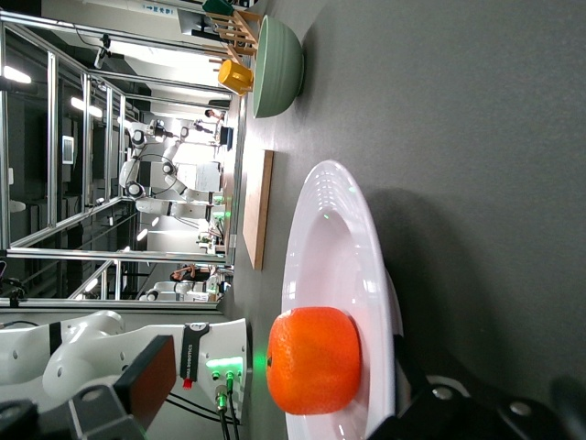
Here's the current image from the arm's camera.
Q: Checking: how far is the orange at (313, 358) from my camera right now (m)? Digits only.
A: 0.214
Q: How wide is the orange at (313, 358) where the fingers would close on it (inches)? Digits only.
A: 2.4
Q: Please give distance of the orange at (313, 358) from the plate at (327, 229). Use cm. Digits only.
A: 9.1
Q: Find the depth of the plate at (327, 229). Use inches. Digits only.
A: 10.3
